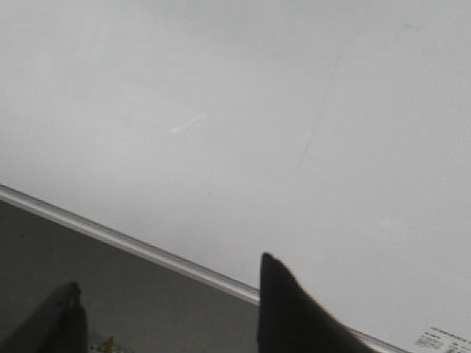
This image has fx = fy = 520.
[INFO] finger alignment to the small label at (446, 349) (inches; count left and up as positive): (-8.3, -7.5)
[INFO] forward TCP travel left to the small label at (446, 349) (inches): 8.8
